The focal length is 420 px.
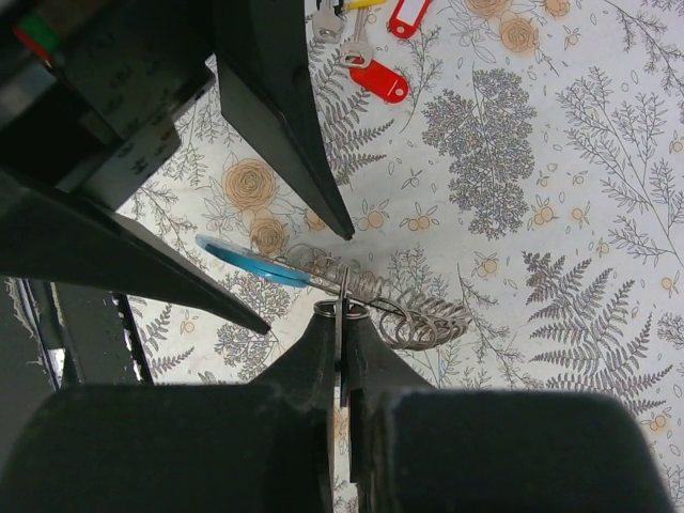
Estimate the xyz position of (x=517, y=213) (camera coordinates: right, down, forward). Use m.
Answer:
(0.132, -0.037, 0.319)

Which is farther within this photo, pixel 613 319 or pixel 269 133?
pixel 613 319

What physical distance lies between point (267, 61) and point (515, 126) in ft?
0.865

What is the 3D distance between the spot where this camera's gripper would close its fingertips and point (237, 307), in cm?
4.1

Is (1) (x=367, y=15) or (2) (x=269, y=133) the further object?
(1) (x=367, y=15)

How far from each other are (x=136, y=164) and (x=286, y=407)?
134 mm

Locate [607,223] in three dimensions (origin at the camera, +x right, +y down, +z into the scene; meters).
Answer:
(0.202, -0.029, 0.320)

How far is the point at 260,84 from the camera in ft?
0.388

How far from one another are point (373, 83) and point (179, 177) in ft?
0.537

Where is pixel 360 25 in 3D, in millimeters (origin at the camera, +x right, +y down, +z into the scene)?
(11, -181, 319)

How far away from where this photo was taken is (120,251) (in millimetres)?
112

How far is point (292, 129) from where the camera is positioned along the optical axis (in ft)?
0.440

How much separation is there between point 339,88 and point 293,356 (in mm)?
272

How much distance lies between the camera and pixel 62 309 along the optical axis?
31.1cm

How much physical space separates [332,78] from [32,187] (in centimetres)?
27.2

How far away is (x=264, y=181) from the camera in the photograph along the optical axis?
0.316 m

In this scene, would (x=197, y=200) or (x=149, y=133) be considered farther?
(x=197, y=200)

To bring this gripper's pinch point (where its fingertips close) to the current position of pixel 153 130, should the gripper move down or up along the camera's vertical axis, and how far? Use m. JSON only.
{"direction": "up", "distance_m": 0.061}

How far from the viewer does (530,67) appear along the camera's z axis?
1.055 feet

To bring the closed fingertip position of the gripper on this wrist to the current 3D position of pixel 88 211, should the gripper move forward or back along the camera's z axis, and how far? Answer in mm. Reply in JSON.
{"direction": "back", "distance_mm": 49}

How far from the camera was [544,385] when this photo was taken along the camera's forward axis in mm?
316

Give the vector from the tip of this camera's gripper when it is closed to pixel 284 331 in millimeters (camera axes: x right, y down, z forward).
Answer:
(-45, 34, 165)

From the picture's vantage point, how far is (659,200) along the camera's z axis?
32.1 cm

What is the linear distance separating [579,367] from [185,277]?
0.304m

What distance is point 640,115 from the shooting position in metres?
0.323
